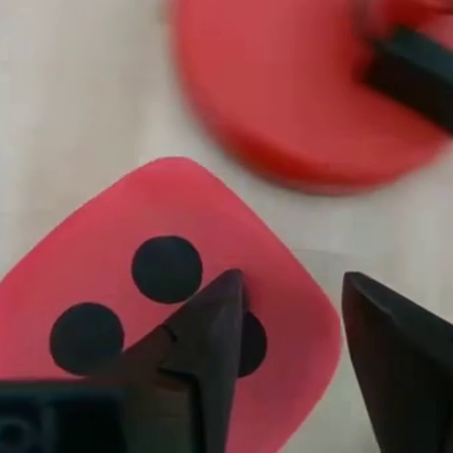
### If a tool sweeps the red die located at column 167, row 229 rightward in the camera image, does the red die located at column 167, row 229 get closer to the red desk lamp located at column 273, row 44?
yes

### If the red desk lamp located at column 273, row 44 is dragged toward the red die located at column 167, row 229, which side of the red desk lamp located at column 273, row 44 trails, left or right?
right

